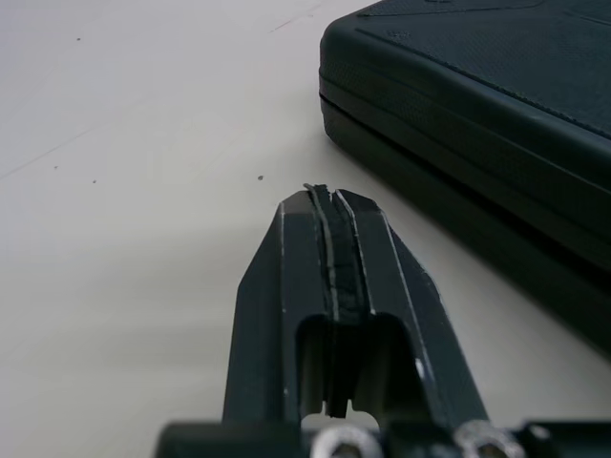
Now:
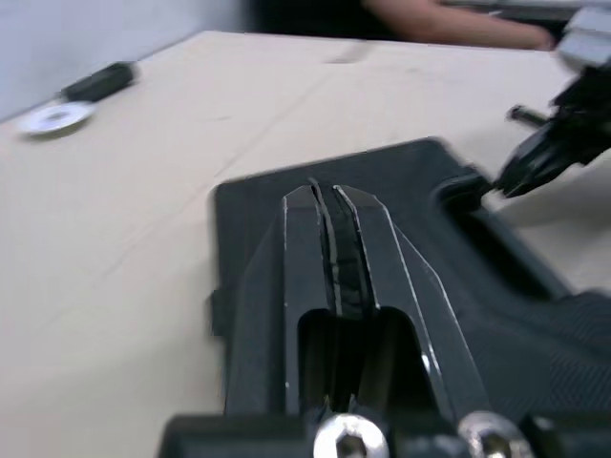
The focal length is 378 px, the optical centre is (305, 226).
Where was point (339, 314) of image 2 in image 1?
on the gripper
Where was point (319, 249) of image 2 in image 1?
on the gripper
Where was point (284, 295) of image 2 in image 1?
on the gripper
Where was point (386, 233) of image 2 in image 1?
on the gripper
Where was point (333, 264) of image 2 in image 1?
on the gripper
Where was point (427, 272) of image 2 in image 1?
on the gripper
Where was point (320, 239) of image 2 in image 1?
on the gripper
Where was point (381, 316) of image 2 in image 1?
on the gripper
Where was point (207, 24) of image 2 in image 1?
out of view
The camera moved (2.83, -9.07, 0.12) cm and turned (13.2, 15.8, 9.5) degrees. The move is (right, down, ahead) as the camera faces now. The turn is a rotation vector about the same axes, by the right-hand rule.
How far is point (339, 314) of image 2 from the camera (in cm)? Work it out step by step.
Same point in image 1: it moves with the camera, so can't triangulate
Depth by eye ≈ 5.9 cm
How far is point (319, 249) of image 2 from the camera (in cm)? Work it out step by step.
Same point in image 1: it moves with the camera, so can't triangulate
Depth by eye ≈ 6.4 cm
